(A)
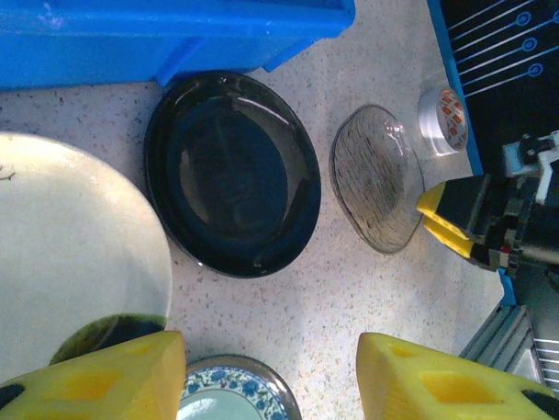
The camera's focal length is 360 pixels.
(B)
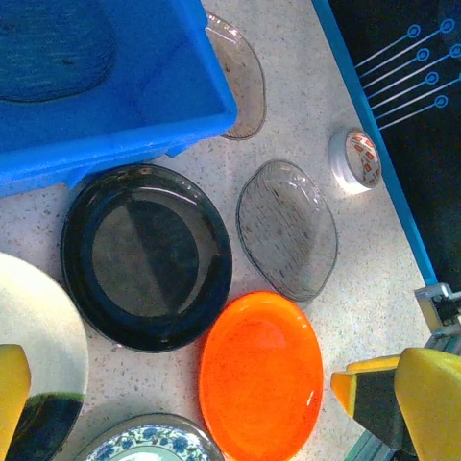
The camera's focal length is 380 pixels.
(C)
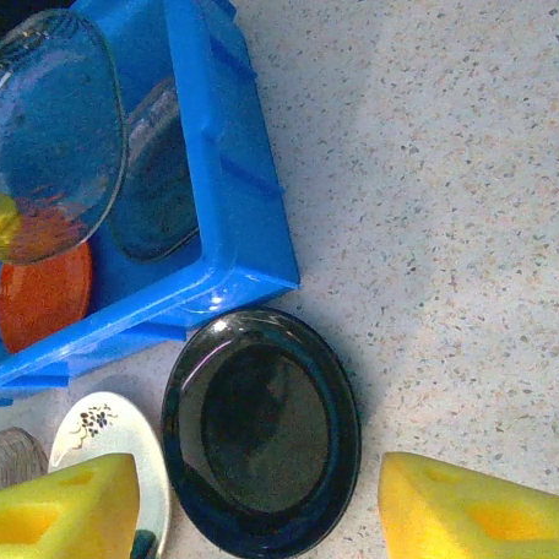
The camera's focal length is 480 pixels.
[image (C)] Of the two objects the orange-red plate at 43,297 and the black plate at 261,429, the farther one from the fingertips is the orange-red plate.
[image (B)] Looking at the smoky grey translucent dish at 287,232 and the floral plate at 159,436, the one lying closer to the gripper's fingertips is the floral plate.
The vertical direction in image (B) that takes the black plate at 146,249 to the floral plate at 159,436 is down.
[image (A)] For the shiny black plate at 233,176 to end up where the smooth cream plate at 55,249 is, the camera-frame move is 9.1 centimeters left, 4.9 centimeters down and 7.4 centimeters back.
